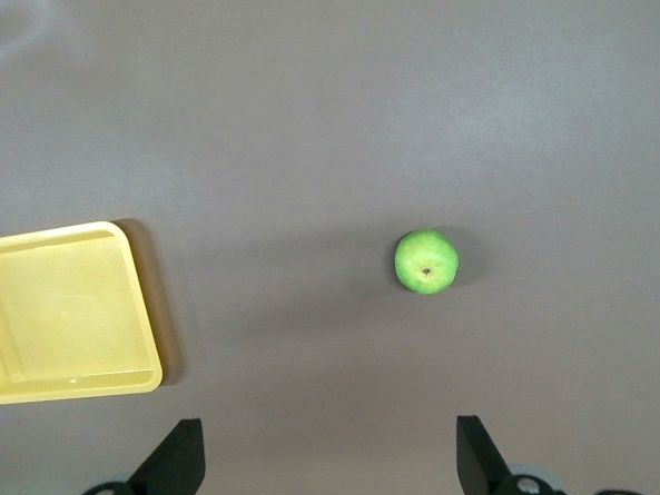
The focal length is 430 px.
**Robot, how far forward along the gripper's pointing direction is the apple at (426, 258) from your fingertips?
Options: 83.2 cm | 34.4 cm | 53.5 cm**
34.4 cm

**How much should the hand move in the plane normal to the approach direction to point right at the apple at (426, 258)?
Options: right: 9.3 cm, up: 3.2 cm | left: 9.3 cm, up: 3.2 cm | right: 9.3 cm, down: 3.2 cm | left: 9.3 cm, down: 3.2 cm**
right: 9.3 cm, up: 3.2 cm

